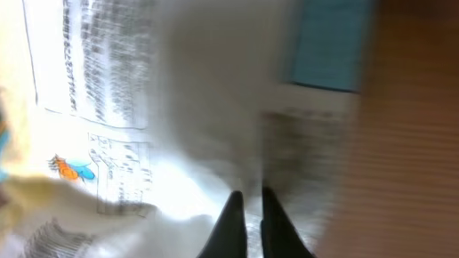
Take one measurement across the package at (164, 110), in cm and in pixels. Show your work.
Actual size ≈ 16.0 cm
Endpoints: (1, 110), (351, 110)
Apparent size = 351 − 1 = 350 px
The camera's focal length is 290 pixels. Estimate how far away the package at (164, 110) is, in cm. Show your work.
Distance from the camera = focal length × actual size ÷ apparent size = 290 × 16.0 ÷ 350 = 13.3 cm
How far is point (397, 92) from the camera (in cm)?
12.9
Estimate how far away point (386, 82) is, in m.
0.128
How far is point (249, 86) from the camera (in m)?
0.130
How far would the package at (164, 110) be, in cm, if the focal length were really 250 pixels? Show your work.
Distance from the camera = focal length × actual size ÷ apparent size = 250 × 16.0 ÷ 350 = 11.4 cm
